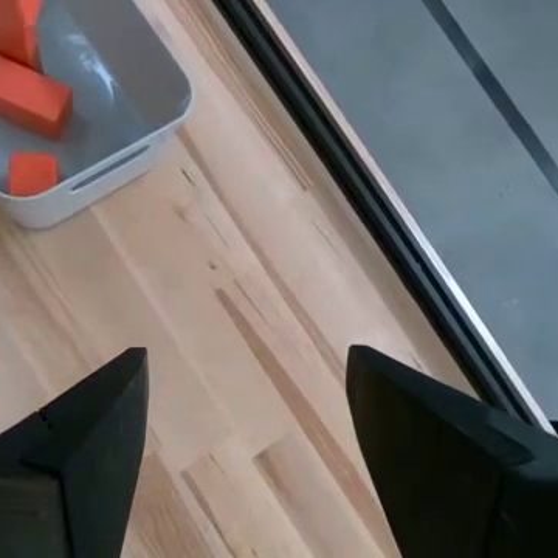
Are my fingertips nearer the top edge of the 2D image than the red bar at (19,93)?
no

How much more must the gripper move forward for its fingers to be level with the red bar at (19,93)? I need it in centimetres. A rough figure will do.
27 cm

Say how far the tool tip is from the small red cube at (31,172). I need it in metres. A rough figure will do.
0.28 m

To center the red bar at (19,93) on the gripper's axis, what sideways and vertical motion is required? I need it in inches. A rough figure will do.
left 5 in / up 2 in

